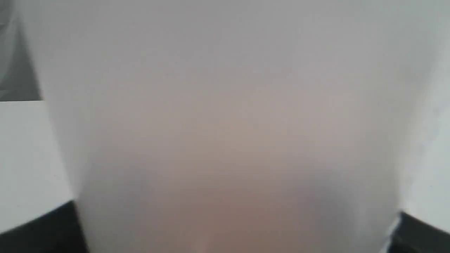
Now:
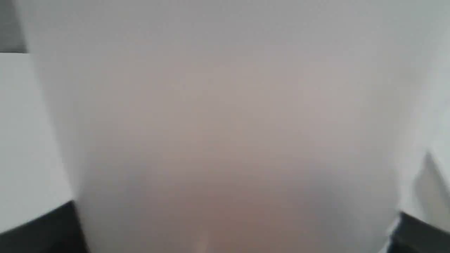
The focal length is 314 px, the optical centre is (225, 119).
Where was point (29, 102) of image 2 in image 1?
[12, 156]
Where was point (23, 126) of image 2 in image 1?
[7, 183]
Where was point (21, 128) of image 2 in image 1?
[5, 185]
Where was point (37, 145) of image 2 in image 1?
[22, 203]
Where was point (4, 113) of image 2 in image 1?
out of view
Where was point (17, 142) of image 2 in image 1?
[1, 201]
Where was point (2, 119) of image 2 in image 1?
out of view
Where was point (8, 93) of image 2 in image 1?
out of view
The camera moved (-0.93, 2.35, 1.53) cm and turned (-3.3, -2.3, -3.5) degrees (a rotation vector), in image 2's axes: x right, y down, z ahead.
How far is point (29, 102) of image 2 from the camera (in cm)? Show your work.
In image 1: (12, 156)
Lens distortion: small
Without the rotation = (12, 156) rotated by (3.3, 2.3, 3.5) degrees = (29, 125)
Disparity in y = 125 - 102 = 23 px
Pixels from centre = 125 - 119 = 6 px
Depth = (focal length * move down - pixels from centre * move ahead) / disparity = (314 * 2.35 - 6 * 1.53) / 23 = (737.9 - 9.18) / 23 = 728.72 / 23 = 31.7 cm
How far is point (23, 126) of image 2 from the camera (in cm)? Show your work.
In image 1: (7, 183)
Lens distortion: small
Without the rotation = (7, 183) rotated by (3.3, 2.3, 3.5) degrees = (24, 150)
Disparity in y = 150 - 126 = 24 px
Pixels from centre = 150 - 119 = 31 px
Depth = (focal length * move down - pixels from centre * move ahead) / disparity = (314 * 2.35 - 31 * 1.53) / 24 = (737.9 - 47.43) / 24 = 690.47 / 24 = 28.8 cm
